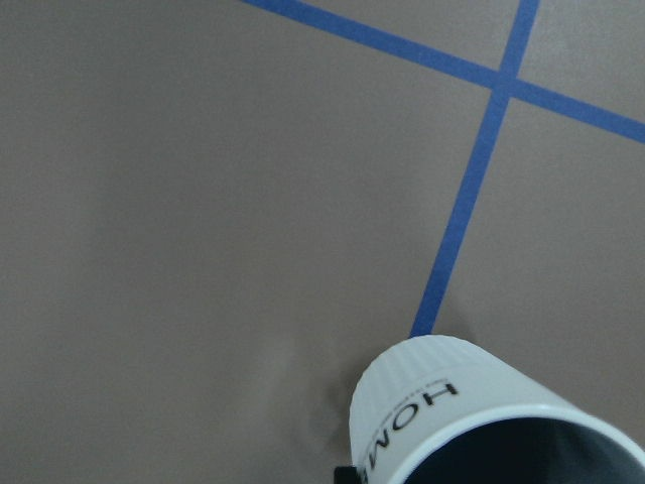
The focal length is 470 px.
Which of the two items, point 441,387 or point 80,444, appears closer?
point 441,387

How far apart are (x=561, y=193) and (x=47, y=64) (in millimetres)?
262

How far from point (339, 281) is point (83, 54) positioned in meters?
0.17

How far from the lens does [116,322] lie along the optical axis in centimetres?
22.5

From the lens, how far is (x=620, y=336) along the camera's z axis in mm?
236

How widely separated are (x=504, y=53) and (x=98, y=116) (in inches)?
8.04

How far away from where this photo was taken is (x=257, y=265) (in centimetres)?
22.9

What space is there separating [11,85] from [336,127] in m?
0.16

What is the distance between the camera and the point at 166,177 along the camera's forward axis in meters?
0.23

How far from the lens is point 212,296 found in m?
0.23

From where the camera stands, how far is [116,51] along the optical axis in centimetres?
22.7

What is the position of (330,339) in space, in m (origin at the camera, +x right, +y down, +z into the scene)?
(0.003, 0.049, 0.229)

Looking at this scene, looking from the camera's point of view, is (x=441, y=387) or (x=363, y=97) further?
(x=363, y=97)

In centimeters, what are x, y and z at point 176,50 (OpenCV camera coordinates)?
(-7.2, -9.3, 22.9)

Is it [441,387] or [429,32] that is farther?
[429,32]

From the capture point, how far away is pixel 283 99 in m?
0.23

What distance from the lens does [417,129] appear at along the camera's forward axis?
23.3 centimetres

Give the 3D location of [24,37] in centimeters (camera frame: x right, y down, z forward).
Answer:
(-14.6, -9.9, 22.6)

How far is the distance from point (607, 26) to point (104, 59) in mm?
254

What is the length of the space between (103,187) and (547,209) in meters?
0.22

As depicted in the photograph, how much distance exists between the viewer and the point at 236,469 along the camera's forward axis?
226 millimetres
